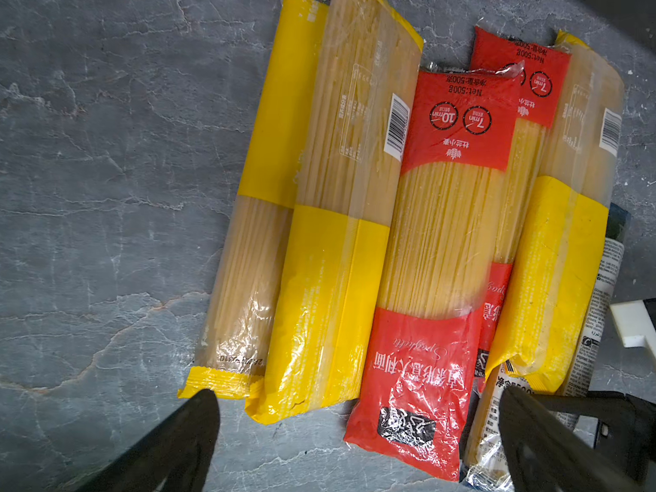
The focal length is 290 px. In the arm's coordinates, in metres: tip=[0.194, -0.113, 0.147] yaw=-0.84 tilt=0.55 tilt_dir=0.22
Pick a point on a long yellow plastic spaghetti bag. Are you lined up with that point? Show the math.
Long yellow plastic spaghetti bag: at (373, 45)
Going straight down, the gripper lands at: (319, 334)
Gap right in the image ~ 0.035 m
Gap up in the image ~ 0.174 m
Image right, in the arm's axes = (cos(yaw), sin(yaw)) = (cos(-0.84), sin(-0.84)) = (0.667, -0.745)
Image up, in the arm's axes = (-sin(yaw), cos(yaw)) = (0.745, 0.667)
Move = gap right * image right + gap up * image up = 0.035 * (0.667, -0.745) + 0.174 * (0.745, 0.667) = (0.153, 0.090) m
Goal = tip + move = (0.194, -0.113) + (0.153, 0.090) = (0.347, -0.023) m
Length of the move = sqrt(0.153**2 + 0.090**2) = 0.178 m
Lined up (within 0.02 m)? 0.178 >= 0.02, so no
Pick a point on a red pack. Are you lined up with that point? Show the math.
Red pack: at (407, 420)
Going straight down, the gripper lands at: (319, 334)
Gap right in the image ~ 0.065 m
Gap up in the image ~ -0.067 m
Image right, in the arm's axes = (cos(yaw), sin(yaw)) = (cos(-0.84), sin(-0.84)) = (0.667, -0.745)
Image up, in the arm's axes = (-sin(yaw), cos(yaw)) = (0.745, 0.667)
Move = gap right * image right + gap up * image up = 0.065 * (0.667, -0.745) + (-0.067) * (0.745, 0.667) = (-0.007, -0.093) m
Goal = tip + move = (0.194, -0.113) + (-0.007, -0.093) = (0.187, -0.206) m
Length of the move = sqrt((-0.007)**2 + (-0.093)**2) = 0.093 m
Lined up (within 0.02 m)? 0.093 >= 0.02, so no
